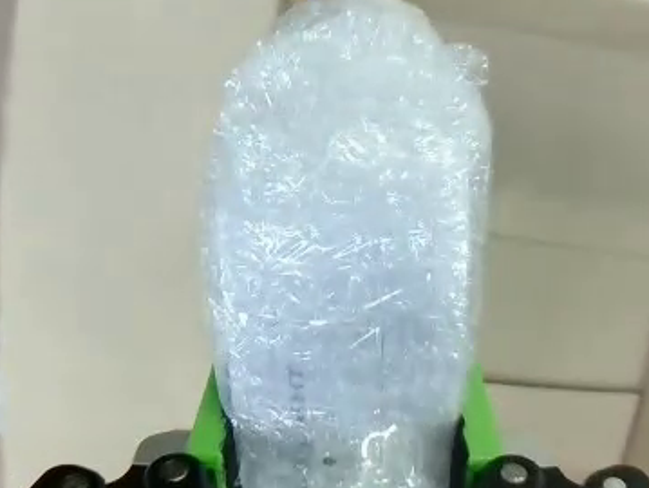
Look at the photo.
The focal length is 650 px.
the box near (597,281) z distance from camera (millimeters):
389
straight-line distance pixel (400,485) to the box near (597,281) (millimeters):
302
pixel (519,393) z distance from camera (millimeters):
403
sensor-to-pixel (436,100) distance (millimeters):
116
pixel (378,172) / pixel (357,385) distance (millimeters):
41
